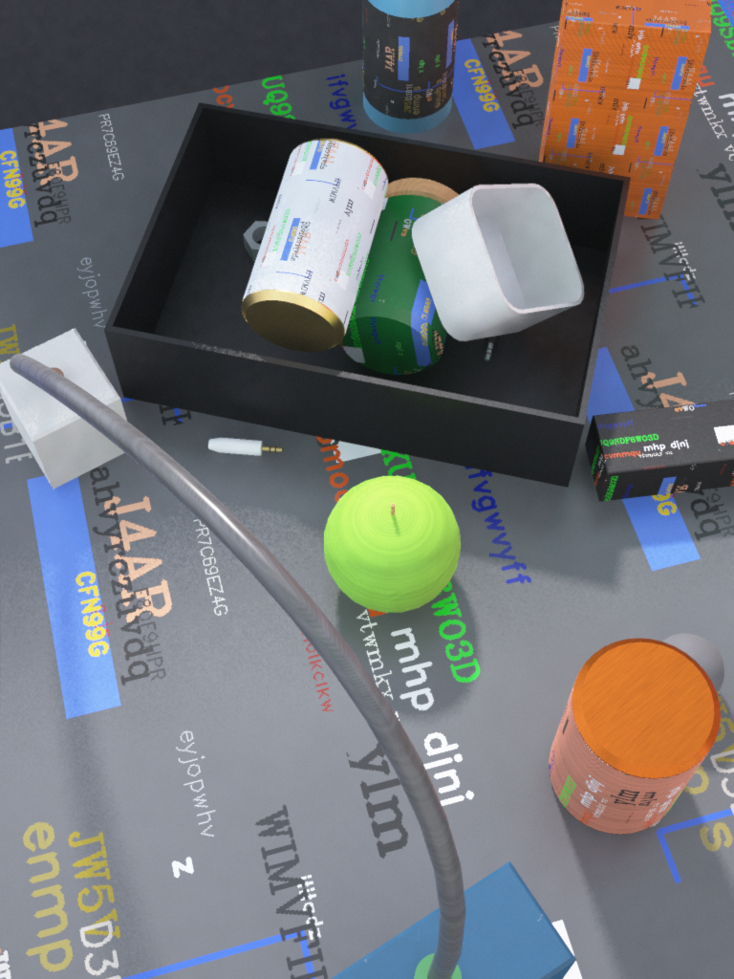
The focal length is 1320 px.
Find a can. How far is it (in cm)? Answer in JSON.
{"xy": [633, 734], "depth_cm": 65.1}
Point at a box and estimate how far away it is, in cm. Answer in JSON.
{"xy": [625, 90], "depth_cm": 85.7}
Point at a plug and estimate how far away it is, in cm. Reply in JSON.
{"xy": [241, 446], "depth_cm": 85.3}
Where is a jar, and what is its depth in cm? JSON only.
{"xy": [398, 288], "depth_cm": 83.2}
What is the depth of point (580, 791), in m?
0.70
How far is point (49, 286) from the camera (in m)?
0.93
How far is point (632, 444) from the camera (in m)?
0.82
